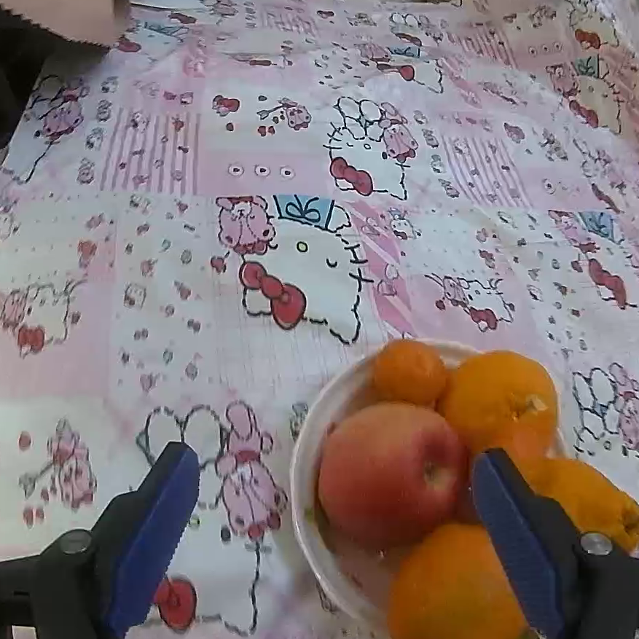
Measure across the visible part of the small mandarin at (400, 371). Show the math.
Real size ≈ 4.7 cm
Edges: (370, 366), (449, 379)
Size in the image = √((449 - 370)² + (379 - 366)²) = 80 px
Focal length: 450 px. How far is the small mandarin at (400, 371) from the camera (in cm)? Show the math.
Distance from the camera = focal length × real size / size in the image = 450 × 4.7 / 80 = 26.4 cm
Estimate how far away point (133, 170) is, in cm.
32.5
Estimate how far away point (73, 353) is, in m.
0.25
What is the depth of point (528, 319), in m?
0.35
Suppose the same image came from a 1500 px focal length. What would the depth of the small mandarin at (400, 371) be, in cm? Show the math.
Distance from the camera = focal length × real size / size in the image = 1500 × 4.7 / 80 = 88.1 cm
